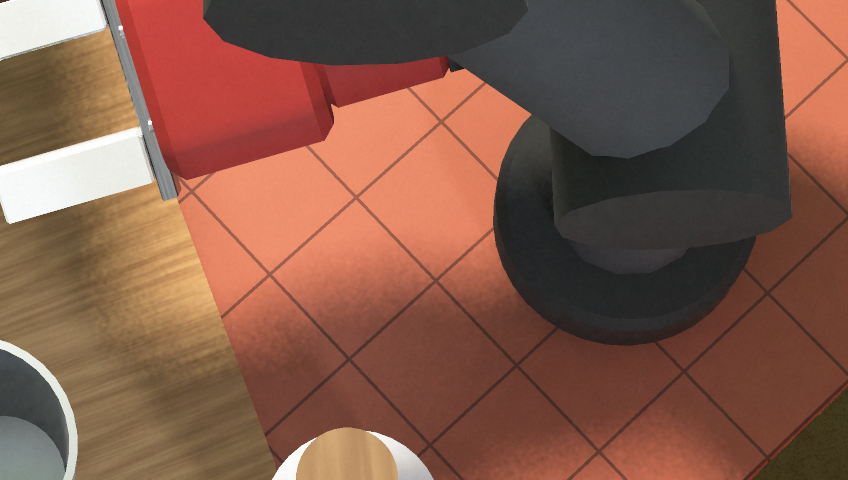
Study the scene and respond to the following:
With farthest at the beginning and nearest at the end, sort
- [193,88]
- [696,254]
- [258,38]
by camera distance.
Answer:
1. [696,254]
2. [193,88]
3. [258,38]

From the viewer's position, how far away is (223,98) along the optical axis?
80.7 centimetres

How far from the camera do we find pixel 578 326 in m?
0.916

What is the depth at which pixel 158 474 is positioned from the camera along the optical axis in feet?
3.023

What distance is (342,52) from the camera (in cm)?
59.9

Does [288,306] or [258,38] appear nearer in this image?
[258,38]

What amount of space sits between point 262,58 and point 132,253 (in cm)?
16.5

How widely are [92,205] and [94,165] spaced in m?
0.127

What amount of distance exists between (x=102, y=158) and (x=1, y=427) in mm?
151

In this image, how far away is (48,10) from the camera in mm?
814

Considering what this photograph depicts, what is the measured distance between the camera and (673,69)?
2.338ft

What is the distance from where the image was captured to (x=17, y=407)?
2.982ft

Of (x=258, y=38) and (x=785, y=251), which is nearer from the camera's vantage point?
(x=258, y=38)

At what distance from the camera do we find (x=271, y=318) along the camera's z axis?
938 mm

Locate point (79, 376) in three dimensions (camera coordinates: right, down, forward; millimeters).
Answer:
(-136, 54, 931)

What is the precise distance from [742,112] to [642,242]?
7.2cm

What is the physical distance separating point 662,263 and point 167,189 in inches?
7.74

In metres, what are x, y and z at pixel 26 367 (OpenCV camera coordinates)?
(-0.144, 0.046, 0.852)

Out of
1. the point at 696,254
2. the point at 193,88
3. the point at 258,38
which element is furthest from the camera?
the point at 696,254

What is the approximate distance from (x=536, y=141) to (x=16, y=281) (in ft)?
0.704

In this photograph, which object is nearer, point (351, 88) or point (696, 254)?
point (351, 88)

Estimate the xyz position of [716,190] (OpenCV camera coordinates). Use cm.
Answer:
(9.2, -1.6, 74.4)

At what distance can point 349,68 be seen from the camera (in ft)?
2.651
